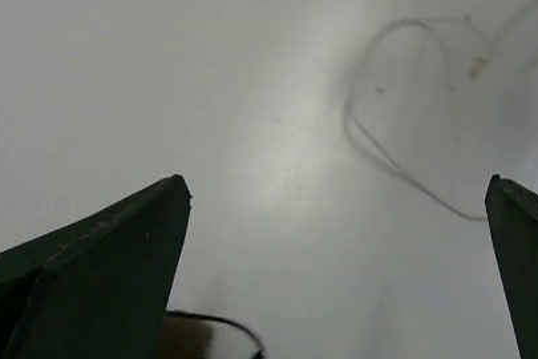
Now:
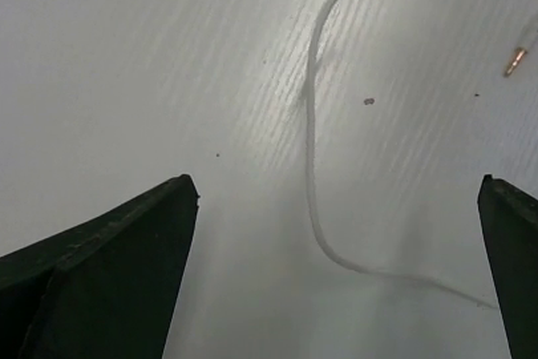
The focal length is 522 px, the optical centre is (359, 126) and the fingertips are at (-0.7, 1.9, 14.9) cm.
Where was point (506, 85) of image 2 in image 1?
[471, 84]
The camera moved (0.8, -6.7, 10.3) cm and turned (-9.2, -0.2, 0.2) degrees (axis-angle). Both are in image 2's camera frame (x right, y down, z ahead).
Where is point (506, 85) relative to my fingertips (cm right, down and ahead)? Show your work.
Match in image 1: (471, 84)
Lens distortion: small
Corrected for the turn = (471, 84) rotated by (9.2, 0.2, -0.2) degrees = (476, -3)
Shift in y = -3 − 85 = -88 px
Pixels from centre = -3 − 126 = -129 px
Depth = (focal length × move down − pixels from centre × move ahead) / shift = (522 × (-6.7) − (-129) × 10.3) / (-88) = (-3497.4 − (-1328.7)) / (-88) = -2168.7 / (-88) = 24.6 cm
Right of the camera = (x − centre x) × depth / focal length = (506 − 359) × 24.6 / 522 = 6.9 cm
Down from the camera = (y − centre y) × depth / focal length = (85 − 126) × 24.6 / 522 = -1.9 cm
From the fingertips = (right, down, depth) − fingertips = (6.9, -1.9, 24.6) − (-0.7, 1.9, 14.9) = (7.6, -3.8, 9.7) cm
Between the fingers? no
